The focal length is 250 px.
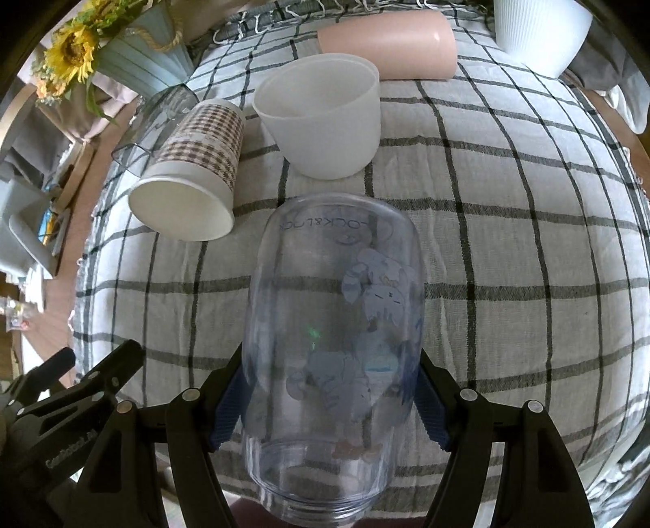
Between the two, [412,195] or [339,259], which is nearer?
[339,259]

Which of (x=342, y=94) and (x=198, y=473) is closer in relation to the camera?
(x=198, y=473)

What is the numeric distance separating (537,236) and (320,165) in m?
0.150

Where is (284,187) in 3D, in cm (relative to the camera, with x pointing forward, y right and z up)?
(16.4, -3.0, 6.3)

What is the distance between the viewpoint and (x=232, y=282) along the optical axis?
15.6 cm

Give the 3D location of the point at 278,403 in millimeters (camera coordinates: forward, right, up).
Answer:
(79, -17, -44)

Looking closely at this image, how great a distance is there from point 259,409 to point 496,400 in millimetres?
128

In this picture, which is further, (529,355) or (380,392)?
(529,355)

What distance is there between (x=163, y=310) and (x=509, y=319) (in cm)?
24.1

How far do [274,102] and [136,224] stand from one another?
0.189 metres

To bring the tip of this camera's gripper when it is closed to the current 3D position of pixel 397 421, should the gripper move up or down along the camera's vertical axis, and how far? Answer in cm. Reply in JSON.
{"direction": "down", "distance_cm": 1.8}

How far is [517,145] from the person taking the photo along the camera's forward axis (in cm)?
13.6

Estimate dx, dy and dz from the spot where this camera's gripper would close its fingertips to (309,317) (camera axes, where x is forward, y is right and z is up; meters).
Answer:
(-0.043, -0.008, 0.023)

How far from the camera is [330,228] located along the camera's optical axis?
9.5 cm

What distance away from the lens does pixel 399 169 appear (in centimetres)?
15.0

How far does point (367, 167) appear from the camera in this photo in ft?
0.506

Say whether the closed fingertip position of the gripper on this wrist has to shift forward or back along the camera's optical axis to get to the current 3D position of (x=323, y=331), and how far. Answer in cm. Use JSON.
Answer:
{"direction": "back", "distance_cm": 4.5}

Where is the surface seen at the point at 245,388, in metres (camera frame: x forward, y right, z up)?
(0.086, -0.032, -0.043)

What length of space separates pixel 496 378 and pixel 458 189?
0.120 m

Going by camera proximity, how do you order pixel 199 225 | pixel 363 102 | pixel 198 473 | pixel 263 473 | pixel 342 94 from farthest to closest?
1. pixel 199 225
2. pixel 342 94
3. pixel 363 102
4. pixel 263 473
5. pixel 198 473

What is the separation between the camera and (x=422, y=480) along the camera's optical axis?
0.105 meters

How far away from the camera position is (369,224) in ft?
0.316

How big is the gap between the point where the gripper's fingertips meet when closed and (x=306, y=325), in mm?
49

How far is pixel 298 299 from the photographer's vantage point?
89 millimetres

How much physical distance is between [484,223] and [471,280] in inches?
1.54

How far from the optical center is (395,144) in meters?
0.155

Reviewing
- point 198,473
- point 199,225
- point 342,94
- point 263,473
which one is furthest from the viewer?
point 199,225
